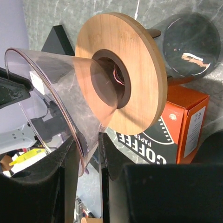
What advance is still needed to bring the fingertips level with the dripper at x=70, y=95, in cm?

1.3 centimetres.

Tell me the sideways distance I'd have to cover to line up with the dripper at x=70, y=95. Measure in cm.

Left 1.3 centimetres.

